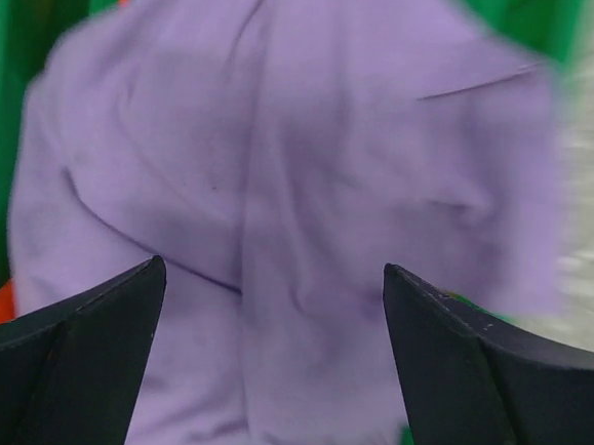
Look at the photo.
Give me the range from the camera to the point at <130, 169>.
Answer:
~18.6 centimeters
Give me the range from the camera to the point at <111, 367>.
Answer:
~10.5 centimeters
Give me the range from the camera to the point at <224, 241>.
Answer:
~19.6 centimeters
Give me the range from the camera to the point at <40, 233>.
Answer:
~18.1 centimeters
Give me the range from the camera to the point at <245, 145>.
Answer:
~19.1 centimeters
